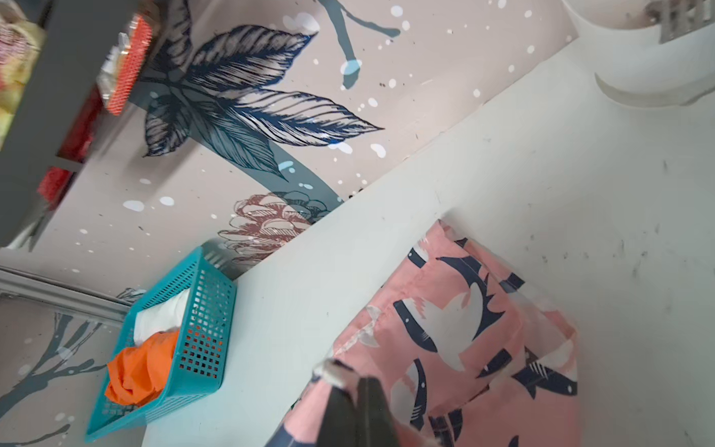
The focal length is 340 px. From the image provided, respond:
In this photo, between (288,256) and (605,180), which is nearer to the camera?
(605,180)

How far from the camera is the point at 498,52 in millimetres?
425

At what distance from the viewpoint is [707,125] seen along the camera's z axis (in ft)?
0.909

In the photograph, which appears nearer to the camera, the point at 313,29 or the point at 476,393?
the point at 476,393

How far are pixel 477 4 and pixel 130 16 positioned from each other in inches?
13.85

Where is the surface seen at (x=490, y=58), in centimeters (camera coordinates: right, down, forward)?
(17.1, -20.0, 43.2)

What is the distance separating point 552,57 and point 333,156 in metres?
0.320

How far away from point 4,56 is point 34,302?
2.047 feet

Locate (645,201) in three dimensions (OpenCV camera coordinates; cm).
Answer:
(23.9, -1.8, 28.7)

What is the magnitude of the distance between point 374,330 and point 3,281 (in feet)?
2.441

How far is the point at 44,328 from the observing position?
707 millimetres

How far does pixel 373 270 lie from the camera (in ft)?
1.527

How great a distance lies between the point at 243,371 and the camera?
56.8cm

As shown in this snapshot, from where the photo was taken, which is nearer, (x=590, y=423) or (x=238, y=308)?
(x=590, y=423)

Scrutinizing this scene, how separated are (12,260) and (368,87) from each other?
75.6cm

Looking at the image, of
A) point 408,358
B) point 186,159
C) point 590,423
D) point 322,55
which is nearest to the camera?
point 590,423

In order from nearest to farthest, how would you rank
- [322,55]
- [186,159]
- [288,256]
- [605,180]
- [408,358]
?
[605,180] → [408,358] → [322,55] → [186,159] → [288,256]

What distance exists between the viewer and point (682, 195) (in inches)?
10.72

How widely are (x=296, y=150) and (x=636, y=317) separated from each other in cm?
44.2

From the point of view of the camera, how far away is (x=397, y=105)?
1.594ft

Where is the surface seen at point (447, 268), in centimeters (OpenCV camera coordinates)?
(10.0, 4.5, 38.6)

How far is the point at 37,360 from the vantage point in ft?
2.247

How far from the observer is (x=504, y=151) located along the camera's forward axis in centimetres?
39.7
